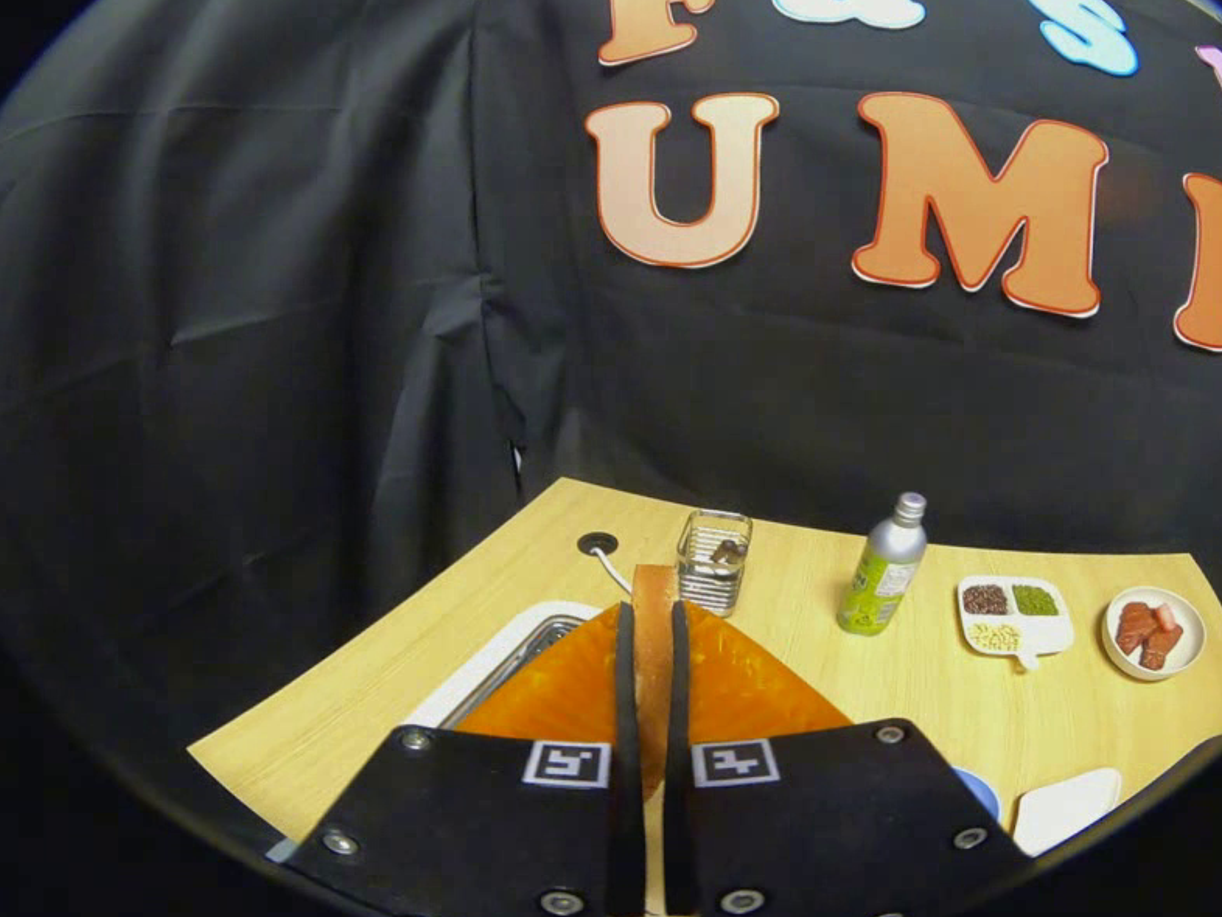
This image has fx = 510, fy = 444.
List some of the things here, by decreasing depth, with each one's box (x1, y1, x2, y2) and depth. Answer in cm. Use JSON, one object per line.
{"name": "orange letter", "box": [585, 93, 779, 269], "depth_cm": 78.0}
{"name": "orange letter", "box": [852, 92, 1109, 317], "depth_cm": 52.7}
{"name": "green silver bottle", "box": [836, 493, 927, 636], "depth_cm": 42.1}
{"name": "white divided plate", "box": [955, 575, 1074, 670], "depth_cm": 39.4}
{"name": "white divided plate", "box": [403, 601, 602, 727], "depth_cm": 22.9}

